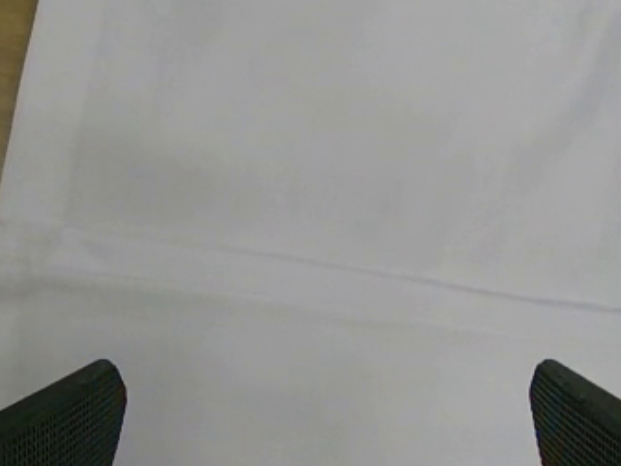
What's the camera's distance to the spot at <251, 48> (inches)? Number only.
9.9
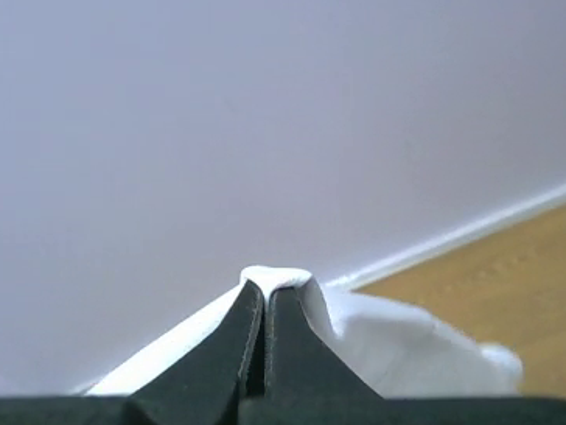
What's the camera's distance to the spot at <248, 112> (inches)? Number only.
28.0
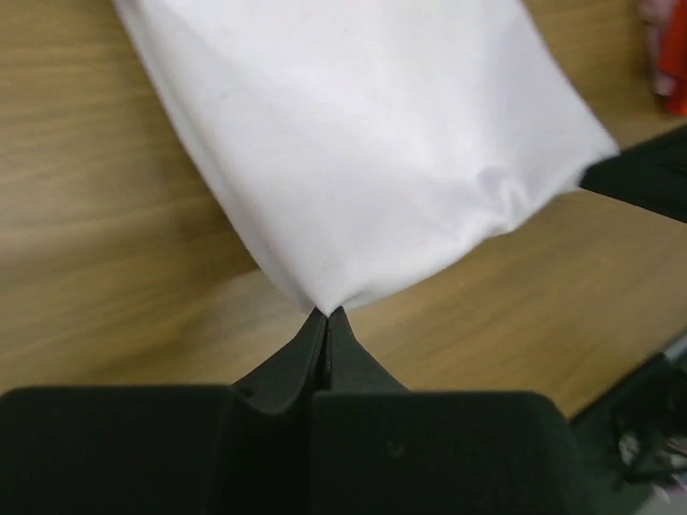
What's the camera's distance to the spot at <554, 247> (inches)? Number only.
12.6
